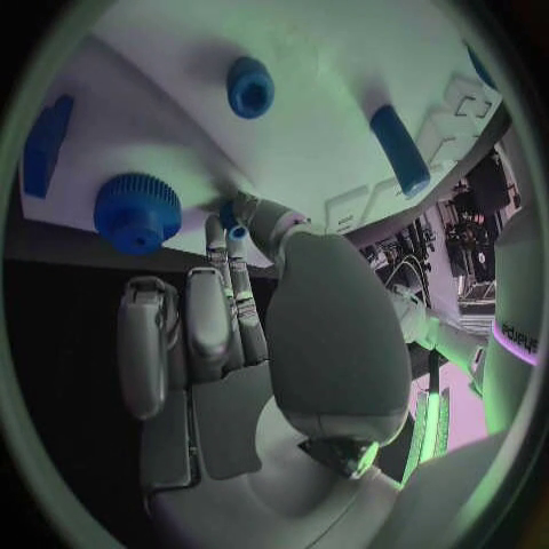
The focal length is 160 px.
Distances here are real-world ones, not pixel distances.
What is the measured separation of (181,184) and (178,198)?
0.037 feet

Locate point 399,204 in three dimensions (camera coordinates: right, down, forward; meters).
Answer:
(0.221, -0.096, 0.196)

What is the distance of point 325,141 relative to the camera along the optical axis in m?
0.08

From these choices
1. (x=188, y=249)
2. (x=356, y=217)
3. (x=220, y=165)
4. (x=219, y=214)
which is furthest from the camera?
(x=356, y=217)

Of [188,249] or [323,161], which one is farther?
[188,249]

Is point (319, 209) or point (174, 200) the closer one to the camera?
point (174, 200)

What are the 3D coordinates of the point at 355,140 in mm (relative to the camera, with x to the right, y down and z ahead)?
(59, -74, 81)

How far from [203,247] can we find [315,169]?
0.14m

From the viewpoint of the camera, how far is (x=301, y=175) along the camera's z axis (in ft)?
0.36

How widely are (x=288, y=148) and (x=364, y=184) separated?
4.47 inches

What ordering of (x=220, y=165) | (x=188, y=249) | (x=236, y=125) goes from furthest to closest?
1. (x=188, y=249)
2. (x=220, y=165)
3. (x=236, y=125)

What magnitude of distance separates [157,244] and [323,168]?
12.8 centimetres

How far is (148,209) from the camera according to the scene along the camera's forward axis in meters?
0.07

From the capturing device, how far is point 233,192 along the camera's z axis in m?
0.11

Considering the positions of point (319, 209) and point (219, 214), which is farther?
point (319, 209)

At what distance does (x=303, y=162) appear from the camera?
9.5 cm

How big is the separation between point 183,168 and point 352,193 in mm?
162

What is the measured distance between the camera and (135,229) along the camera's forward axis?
64 mm

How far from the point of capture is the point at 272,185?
4.40 inches

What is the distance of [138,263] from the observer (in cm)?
15.9

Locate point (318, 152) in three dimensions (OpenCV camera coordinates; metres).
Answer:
(0.033, -0.066, 0.089)

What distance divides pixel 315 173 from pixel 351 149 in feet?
0.11

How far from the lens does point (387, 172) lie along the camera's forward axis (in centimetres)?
12.3
